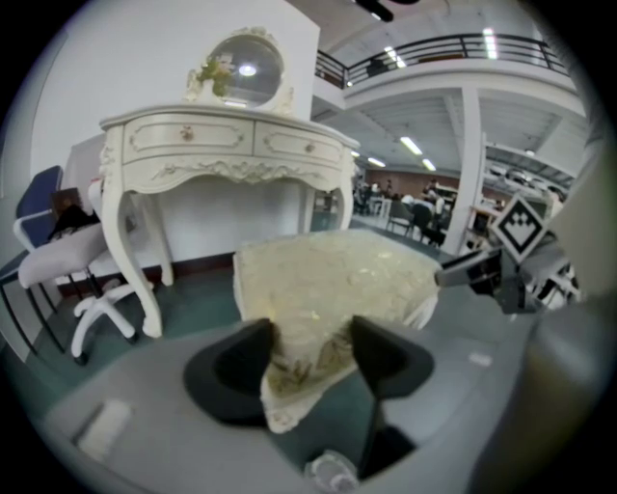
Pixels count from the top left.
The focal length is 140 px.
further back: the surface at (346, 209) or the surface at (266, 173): The surface at (346, 209).
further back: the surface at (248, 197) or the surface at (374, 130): The surface at (374, 130).
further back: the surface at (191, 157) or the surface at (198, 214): The surface at (198, 214).
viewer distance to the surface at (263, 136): 389 millimeters.
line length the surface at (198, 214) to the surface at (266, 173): 529 millimeters.
